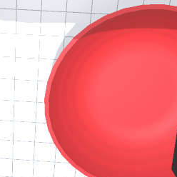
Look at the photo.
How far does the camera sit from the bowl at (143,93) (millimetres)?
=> The bowl at (143,93) sits about 280 mm away.
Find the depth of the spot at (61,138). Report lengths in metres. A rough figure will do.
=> 0.26 m from the camera.
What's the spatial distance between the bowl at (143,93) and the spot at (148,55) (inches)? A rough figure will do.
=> Roughly 1 in.
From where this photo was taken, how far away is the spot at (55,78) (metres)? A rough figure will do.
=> Depth: 0.25 m.
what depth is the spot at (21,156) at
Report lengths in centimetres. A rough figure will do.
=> Depth: 30 cm.
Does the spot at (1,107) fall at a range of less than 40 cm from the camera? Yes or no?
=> yes
